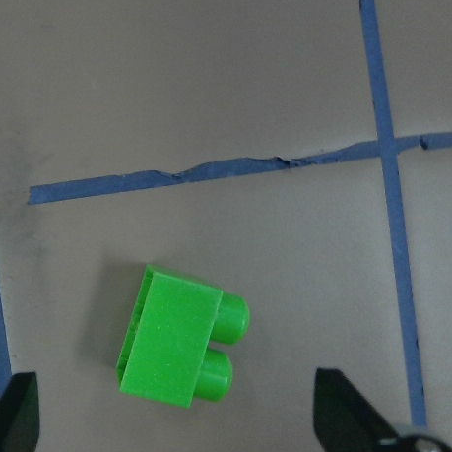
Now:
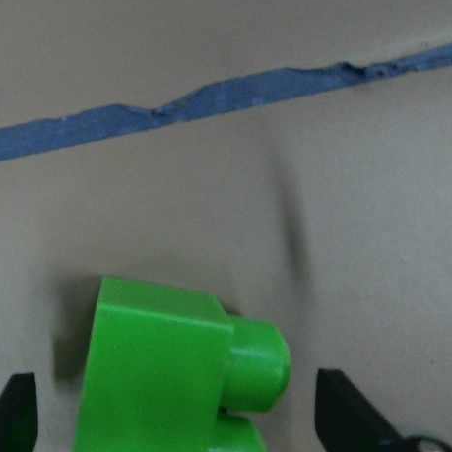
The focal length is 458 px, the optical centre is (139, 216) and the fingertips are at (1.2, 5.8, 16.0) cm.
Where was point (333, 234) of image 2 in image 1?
[269, 250]
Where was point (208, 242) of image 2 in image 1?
[200, 250]
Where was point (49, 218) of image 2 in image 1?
[111, 231]
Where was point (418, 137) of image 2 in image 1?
[318, 201]
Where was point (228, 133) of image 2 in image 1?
[214, 190]
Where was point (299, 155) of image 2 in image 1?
[252, 205]
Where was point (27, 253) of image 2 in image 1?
[95, 250]
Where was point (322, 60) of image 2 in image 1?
[266, 155]
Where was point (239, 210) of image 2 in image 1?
[218, 233]
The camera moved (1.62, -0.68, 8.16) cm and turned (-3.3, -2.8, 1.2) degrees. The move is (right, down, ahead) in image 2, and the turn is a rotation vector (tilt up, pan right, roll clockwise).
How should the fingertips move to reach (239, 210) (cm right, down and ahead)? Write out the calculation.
In image 1: (218, 233)
Lens distortion: small
With the camera's turn undone = (218, 233) rotated by (3.3, 2.8, -1.2) degrees = (241, 205)
Parallax in y = 205 - 210 = -5 px, too small to triangulate
Estimated depth ≈ 15.1 cm
Right of the camera = (x - centre x) · depth / focal length = (239 - 139) · 15.1 / 458 = 3.3 cm
Down from the camera = (y - centre y) · depth / focal length = (210 - 216) · 15.1 / 458 = -0.2 cm
From the fingertips = (right, down, depth) - fingertips = (3.3, -0.2, 15.1) - (1.2, 5.8, 16.0) = (2.1, -6.0, -0.9) cm
Between the fingers? no
